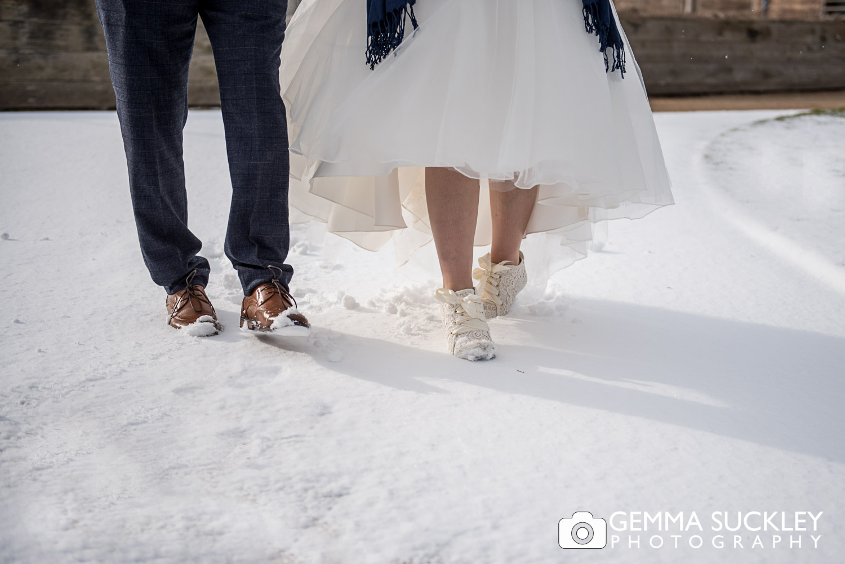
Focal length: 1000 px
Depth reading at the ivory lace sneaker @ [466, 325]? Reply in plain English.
Approximately 220 cm.
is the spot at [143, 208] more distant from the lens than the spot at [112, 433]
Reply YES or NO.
YES.
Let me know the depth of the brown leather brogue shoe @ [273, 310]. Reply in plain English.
Looks like 217 cm.
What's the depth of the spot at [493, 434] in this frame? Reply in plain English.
It's 184 cm away.
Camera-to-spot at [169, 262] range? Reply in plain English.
The spot at [169, 262] sits about 229 cm away.
